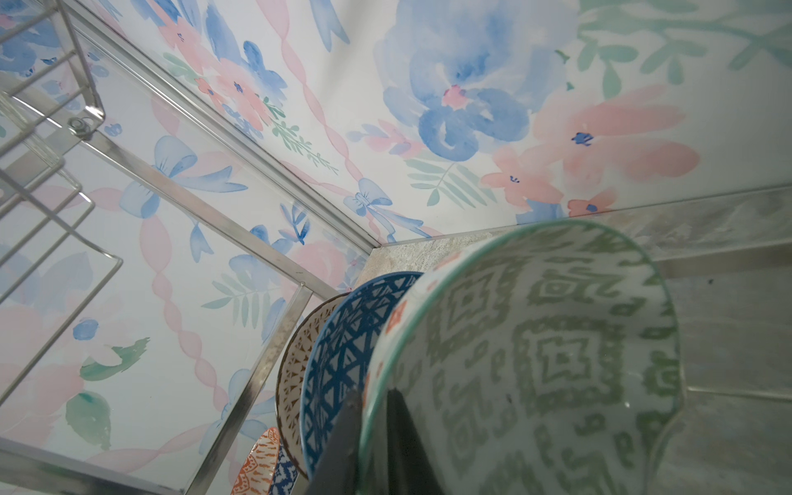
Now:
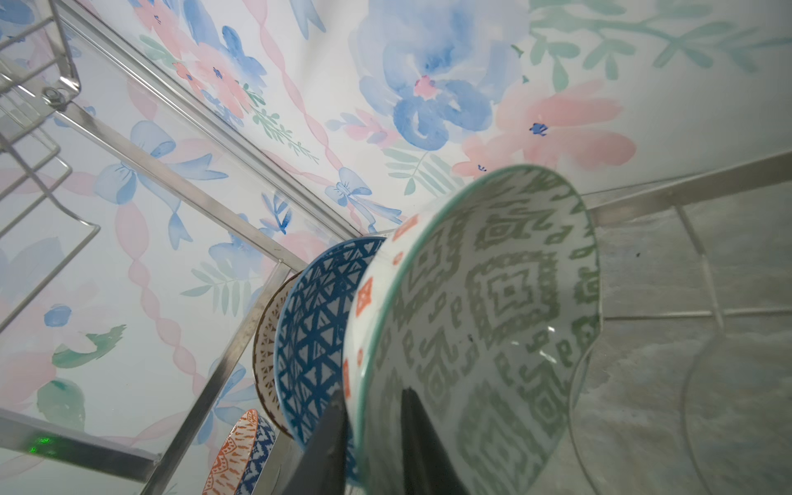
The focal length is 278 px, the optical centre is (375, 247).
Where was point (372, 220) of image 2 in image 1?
[392, 229]
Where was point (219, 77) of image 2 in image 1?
[240, 91]
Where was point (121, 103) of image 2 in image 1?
[145, 119]
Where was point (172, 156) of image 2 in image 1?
[194, 169]
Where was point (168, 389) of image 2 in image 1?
[190, 402]
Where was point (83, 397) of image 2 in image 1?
[109, 409]
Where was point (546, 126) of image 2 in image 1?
[591, 136]
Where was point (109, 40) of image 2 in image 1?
[134, 58]
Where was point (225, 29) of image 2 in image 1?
[247, 44]
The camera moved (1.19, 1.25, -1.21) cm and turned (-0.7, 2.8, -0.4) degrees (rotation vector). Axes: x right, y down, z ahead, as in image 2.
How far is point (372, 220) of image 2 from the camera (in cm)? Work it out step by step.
In image 1: (392, 229)
Lens distortion: small
With the camera's turn undone = (392, 229) rotated by (0.7, -2.8, 0.4) degrees = (379, 226)
Shift in x = 379 - 372 = 7 px, too small to triangulate
Depth ≈ 53.4 cm
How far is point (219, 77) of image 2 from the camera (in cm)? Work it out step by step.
In image 1: (240, 91)
Lens distortion: small, but non-square pixels can throw off triangulation
Depth ≈ 40.3 cm
